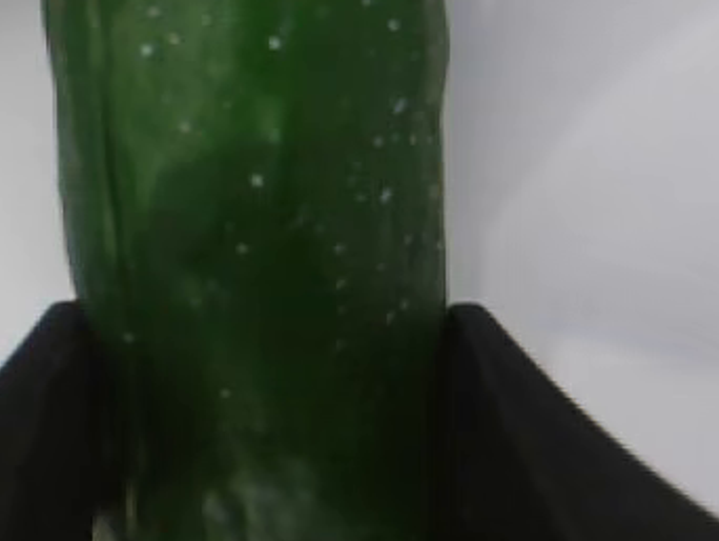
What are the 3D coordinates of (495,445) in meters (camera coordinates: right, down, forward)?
(0.012, 0.015, 0.093)

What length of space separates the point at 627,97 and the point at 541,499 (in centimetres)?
7.9

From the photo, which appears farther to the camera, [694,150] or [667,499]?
[694,150]

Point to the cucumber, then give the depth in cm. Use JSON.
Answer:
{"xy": [249, 7], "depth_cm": 9.2}

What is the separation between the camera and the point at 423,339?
0.111 metres

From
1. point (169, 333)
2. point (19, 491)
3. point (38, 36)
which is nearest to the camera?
point (19, 491)

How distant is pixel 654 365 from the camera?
159 mm

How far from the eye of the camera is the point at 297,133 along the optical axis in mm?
96

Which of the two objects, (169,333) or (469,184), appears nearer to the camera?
(169,333)

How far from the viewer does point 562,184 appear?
0.148 metres

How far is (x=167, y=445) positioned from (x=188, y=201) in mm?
26

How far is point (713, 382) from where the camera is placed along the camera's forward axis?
16.1 cm

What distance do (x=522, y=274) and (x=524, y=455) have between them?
65 millimetres

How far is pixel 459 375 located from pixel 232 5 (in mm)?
42

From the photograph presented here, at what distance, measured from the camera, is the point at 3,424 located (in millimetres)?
89

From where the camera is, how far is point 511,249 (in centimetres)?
14.9

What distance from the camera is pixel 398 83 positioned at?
10.1 cm

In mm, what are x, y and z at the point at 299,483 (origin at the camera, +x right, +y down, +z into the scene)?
(-6, 21, 107)
